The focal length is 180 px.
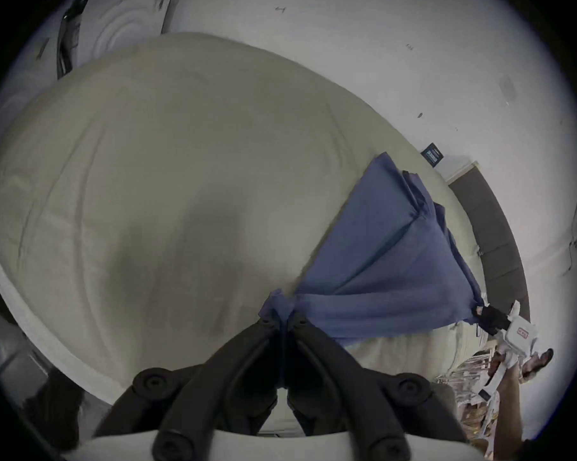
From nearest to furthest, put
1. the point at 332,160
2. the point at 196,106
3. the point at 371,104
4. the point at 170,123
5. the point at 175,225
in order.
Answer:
the point at 175,225 → the point at 170,123 → the point at 196,106 → the point at 332,160 → the point at 371,104

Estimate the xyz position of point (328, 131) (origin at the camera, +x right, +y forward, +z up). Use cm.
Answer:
(7.4, 29.6, 18.3)

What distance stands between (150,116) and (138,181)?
105 millimetres

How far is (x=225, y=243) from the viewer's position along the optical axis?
0.138m

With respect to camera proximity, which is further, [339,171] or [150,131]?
[339,171]

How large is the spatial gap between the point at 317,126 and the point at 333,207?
172 millimetres

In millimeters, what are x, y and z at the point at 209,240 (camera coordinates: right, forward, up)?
(-62, 134, -7)

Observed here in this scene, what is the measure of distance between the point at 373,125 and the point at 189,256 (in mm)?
669

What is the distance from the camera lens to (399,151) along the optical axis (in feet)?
1.714

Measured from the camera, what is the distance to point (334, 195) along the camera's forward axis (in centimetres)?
21.8

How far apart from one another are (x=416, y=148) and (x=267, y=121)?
4.105 ft

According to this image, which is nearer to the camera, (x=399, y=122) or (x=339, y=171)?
(x=339, y=171)

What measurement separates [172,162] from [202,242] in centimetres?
8.6

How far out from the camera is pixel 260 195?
6.70 inches

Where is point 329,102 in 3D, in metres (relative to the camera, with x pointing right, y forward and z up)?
(0.115, 0.412, 0.355)

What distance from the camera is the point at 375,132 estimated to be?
477 millimetres

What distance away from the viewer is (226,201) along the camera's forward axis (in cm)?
15.2

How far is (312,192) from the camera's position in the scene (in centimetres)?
20.1

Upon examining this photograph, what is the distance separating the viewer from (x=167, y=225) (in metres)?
0.121

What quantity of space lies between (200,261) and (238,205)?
0.195 feet

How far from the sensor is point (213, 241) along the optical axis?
13.5 centimetres

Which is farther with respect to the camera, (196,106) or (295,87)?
(295,87)

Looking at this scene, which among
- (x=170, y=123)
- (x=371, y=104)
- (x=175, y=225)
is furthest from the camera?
(x=371, y=104)
